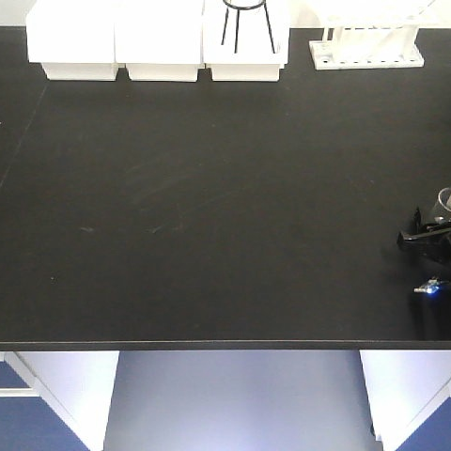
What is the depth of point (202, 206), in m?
0.696
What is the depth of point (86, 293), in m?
0.596
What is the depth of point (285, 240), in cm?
66.0
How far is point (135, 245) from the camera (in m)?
0.646
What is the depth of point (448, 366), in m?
0.761
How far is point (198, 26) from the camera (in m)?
0.839
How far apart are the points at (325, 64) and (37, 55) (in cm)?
55.2
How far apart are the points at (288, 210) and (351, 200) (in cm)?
9.9
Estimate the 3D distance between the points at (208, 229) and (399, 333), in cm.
29.0
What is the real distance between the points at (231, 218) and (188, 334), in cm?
19.4
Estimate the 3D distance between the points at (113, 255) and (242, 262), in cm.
17.7
